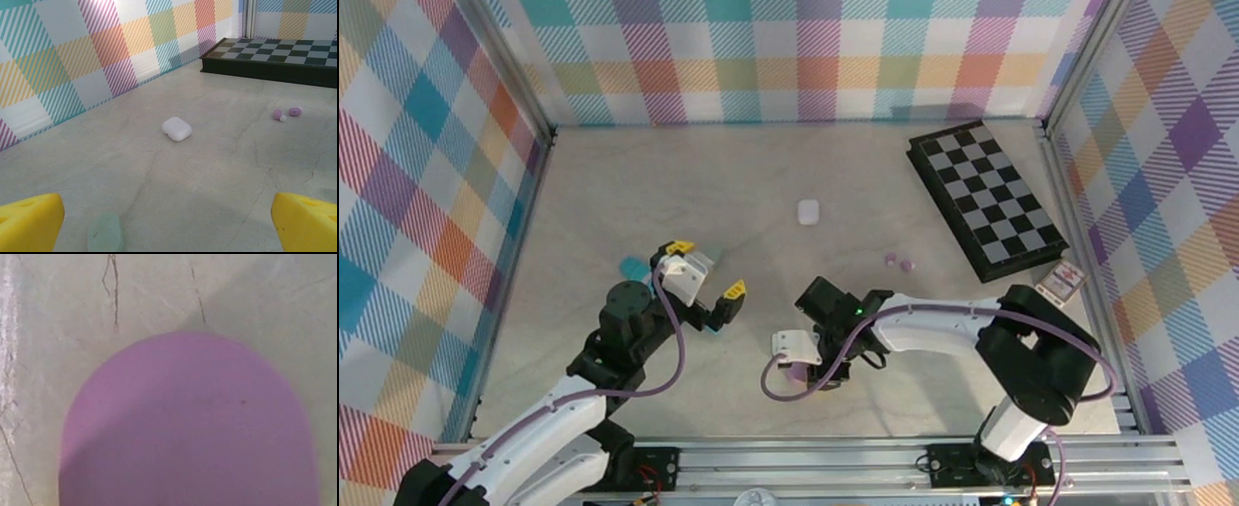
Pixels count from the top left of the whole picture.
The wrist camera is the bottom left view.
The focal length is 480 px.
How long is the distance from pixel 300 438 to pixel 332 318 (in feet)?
0.10

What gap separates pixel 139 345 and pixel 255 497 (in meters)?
0.03

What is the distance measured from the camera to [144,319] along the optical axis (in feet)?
0.32

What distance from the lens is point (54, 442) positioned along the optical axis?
99 mm

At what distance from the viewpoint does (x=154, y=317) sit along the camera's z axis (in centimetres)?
9.6

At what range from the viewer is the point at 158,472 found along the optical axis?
7.4 cm

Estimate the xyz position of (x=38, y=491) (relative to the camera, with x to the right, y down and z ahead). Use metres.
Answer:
(-0.026, 0.023, 0.100)

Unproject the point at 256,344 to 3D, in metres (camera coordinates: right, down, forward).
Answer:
(0.018, -0.007, 0.096)

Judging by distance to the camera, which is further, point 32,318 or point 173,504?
point 32,318

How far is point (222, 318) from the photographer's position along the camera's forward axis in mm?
96

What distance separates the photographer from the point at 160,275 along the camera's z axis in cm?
9.6

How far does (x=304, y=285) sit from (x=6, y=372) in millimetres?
62

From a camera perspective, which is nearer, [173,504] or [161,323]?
[173,504]

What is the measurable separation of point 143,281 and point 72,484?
0.04 metres

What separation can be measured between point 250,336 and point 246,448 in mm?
29

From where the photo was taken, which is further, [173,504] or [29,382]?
[29,382]

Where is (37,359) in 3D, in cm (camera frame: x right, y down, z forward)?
(-2.6, -0.4, 9.8)

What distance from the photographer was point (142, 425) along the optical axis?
0.07 metres

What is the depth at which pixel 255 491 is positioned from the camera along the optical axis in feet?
0.24

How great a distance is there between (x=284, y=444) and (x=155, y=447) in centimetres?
2.0

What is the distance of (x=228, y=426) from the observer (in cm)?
7.5
